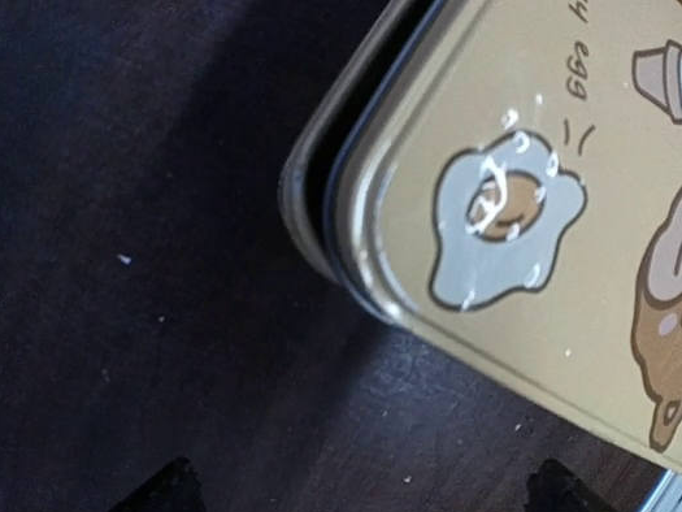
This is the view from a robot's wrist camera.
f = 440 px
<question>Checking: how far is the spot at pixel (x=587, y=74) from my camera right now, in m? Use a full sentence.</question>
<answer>The z-distance from the camera to the spot at pixel (x=587, y=74) is 0.070 m.</answer>
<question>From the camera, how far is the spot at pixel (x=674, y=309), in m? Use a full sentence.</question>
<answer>The depth of the spot at pixel (x=674, y=309) is 0.089 m.</answer>
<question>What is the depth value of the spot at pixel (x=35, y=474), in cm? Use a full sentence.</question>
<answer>From the viewpoint of this photo, the spot at pixel (x=35, y=474) is 12.5 cm away.</answer>
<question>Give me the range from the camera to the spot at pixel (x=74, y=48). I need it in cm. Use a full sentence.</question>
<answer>In this image, the depth of the spot at pixel (x=74, y=48) is roughly 10.9 cm.</answer>
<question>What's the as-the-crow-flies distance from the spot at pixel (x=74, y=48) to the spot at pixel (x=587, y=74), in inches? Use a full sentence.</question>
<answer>The straight-line distance between the spot at pixel (x=74, y=48) and the spot at pixel (x=587, y=74) is 5.5 in.</answer>
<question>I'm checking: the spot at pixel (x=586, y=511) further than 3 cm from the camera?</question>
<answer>Yes.</answer>
